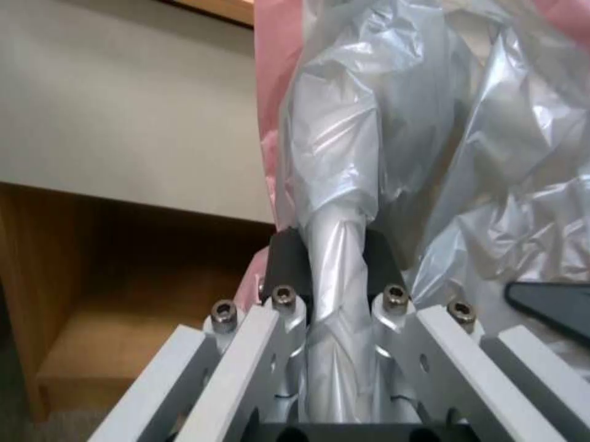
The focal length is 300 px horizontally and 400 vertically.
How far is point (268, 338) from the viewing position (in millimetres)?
81

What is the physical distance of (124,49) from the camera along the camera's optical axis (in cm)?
24.2

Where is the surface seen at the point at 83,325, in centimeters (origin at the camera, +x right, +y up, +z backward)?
(-31.8, -11.8, -44.4)

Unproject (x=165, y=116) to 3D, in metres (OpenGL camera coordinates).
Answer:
(-0.117, 0.070, -0.269)

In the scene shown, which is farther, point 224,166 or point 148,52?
point 224,166

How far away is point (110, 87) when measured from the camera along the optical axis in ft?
0.827

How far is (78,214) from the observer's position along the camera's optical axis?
45.1 centimetres

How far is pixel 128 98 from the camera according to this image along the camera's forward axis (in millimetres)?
258

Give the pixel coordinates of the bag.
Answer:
[430, 135]

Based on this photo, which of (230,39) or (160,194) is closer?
(230,39)

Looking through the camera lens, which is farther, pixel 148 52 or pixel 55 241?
pixel 55 241

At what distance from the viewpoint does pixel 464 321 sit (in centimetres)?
8.8

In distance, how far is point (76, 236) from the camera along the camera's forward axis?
1.468 ft

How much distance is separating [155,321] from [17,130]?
0.944ft

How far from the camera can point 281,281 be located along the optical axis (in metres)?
0.109

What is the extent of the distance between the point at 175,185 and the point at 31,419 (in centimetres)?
35.9

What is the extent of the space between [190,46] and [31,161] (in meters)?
0.166

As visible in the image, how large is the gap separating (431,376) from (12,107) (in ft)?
1.098
